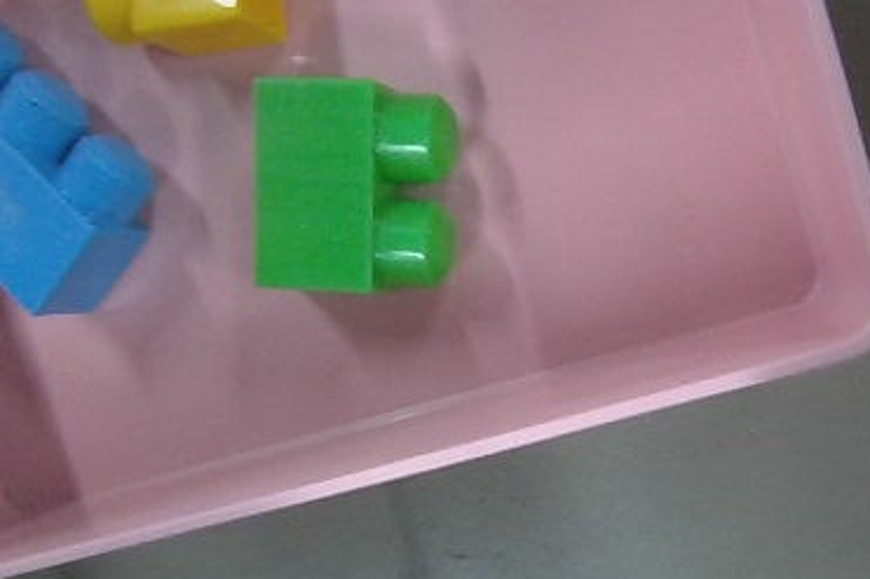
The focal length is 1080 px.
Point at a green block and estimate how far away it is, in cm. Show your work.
Pixel: (341, 141)
Edge pixels: (356, 80), (356, 291)
Apparent span = 291 − 80 = 211 px
Real span ≈ 6.3 cm
Depth = focal length × real span / apparent span = 1080 × 6.3 / 211 = 32.2 cm
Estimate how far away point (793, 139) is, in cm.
32.6
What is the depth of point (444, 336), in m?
0.359
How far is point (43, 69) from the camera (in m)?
0.377
